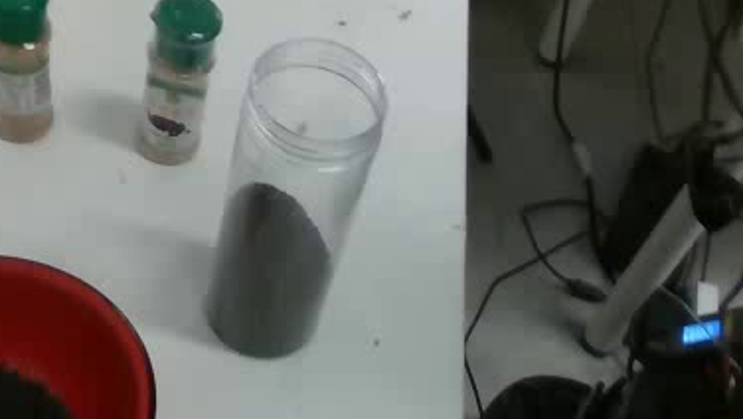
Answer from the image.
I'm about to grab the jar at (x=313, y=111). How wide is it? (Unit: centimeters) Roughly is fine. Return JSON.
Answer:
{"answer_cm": 6}
